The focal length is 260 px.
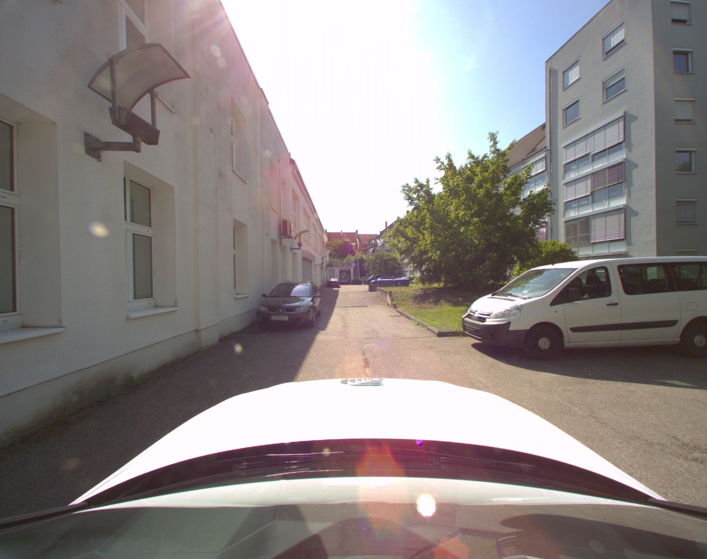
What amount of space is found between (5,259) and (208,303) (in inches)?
123

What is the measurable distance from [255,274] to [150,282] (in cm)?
452

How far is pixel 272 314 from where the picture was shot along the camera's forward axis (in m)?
7.70

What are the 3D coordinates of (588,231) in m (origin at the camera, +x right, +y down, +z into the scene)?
(17.53, -3.46, 20.19)

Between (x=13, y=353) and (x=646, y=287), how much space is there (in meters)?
9.46

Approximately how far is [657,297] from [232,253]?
1043 cm

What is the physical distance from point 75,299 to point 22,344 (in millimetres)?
654

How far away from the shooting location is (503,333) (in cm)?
496

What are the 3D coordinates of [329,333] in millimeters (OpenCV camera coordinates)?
(-807, 1523, 7388)

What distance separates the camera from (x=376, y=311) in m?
12.5

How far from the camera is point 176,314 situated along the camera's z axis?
4965 millimetres

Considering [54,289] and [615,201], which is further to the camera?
[615,201]

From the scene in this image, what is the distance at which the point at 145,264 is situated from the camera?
498cm

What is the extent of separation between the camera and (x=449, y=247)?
15401mm

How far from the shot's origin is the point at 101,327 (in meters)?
3.44

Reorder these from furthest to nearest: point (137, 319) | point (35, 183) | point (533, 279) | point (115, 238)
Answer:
point (533, 279) → point (137, 319) → point (115, 238) → point (35, 183)

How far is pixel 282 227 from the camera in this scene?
41.9ft

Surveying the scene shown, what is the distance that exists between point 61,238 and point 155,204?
2242 millimetres

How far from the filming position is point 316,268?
32884mm

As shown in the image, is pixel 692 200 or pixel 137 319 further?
pixel 692 200

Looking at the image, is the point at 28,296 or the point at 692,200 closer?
the point at 28,296

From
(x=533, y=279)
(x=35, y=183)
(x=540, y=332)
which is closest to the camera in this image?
(x=35, y=183)

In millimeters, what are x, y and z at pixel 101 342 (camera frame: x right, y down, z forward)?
(-3350, 823, 3446)
